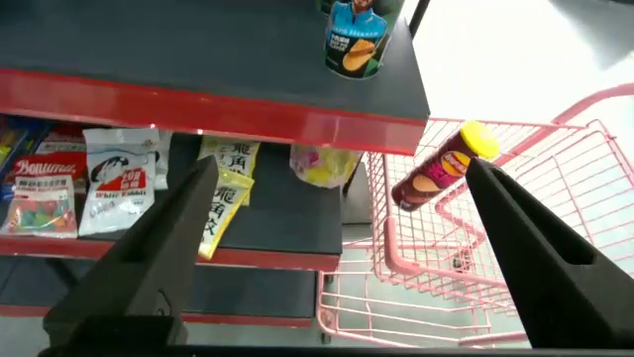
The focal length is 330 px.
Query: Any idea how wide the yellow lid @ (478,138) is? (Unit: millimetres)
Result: About 65 mm.
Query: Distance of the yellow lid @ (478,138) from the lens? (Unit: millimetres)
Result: About 485 mm.
